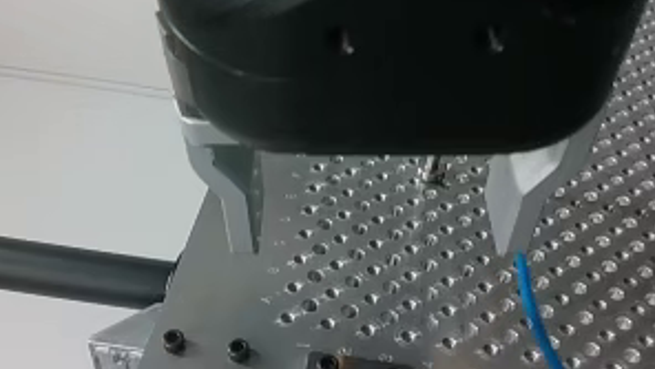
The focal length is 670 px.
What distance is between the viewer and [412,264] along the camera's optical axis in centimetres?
36.5

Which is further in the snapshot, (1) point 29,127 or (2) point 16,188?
(1) point 29,127

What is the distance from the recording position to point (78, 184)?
1354mm

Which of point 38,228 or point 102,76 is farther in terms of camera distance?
point 102,76

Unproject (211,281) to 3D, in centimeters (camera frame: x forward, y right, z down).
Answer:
(34.1, -5.9, 5.0)

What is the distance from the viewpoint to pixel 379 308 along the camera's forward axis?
0.34 m

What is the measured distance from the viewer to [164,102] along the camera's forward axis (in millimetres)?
1575

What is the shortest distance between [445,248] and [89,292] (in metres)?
0.20

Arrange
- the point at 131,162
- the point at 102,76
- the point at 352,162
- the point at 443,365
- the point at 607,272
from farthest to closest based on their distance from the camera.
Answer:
1. the point at 102,76
2. the point at 131,162
3. the point at 352,162
4. the point at 607,272
5. the point at 443,365

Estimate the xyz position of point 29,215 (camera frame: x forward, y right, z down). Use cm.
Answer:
(127.9, -56.5, 5.9)

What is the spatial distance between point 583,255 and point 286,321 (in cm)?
17.6

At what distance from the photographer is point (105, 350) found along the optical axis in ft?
1.09

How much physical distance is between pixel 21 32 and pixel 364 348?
1.46 meters

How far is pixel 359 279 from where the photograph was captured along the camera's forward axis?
352 mm

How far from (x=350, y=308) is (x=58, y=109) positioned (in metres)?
1.36

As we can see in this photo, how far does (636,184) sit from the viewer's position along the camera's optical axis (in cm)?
43.6

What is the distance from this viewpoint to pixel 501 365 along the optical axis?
0.32 metres

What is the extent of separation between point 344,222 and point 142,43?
123.6 centimetres

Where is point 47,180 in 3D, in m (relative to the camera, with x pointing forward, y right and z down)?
(1.354, -0.562, -0.009)

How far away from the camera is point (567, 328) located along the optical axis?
0.34 meters

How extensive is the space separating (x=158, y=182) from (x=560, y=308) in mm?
1132

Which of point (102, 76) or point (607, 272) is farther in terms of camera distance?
point (102, 76)

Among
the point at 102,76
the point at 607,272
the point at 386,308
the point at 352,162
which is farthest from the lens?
the point at 102,76
